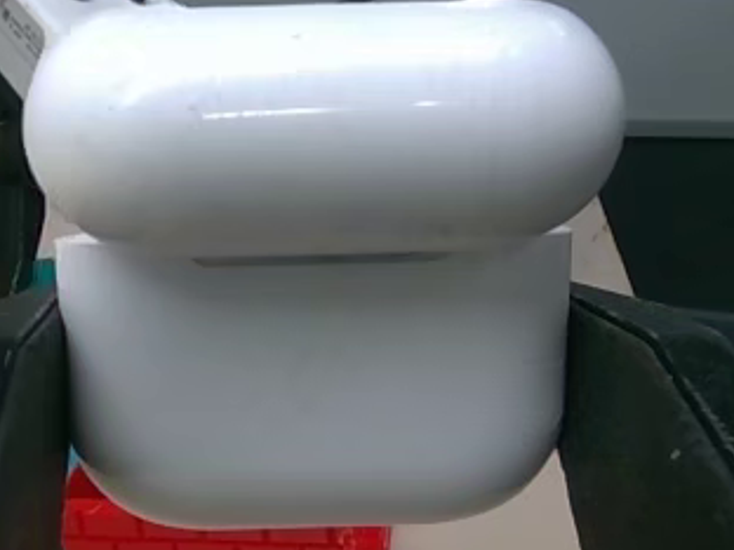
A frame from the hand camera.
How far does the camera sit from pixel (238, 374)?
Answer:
Around 0.086 m.
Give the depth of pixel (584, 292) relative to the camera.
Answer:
Around 0.096 m.
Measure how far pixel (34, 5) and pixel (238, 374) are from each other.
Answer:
Around 0.144 m.
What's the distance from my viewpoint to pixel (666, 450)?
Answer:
Around 0.076 m.
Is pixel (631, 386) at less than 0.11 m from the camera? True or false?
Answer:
True.
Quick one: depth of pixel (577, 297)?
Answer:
Around 0.095 m.
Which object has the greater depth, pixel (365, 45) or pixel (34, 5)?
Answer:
Pixel (34, 5).
